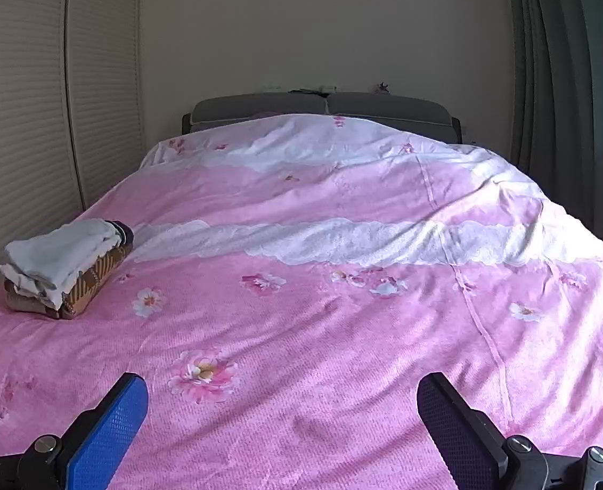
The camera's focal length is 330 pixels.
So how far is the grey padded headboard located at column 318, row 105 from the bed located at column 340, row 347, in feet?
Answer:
6.4 ft
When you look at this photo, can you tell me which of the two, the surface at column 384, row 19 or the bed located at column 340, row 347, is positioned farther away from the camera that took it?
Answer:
the surface at column 384, row 19
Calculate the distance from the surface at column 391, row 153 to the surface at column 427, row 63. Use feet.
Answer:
5.6 ft
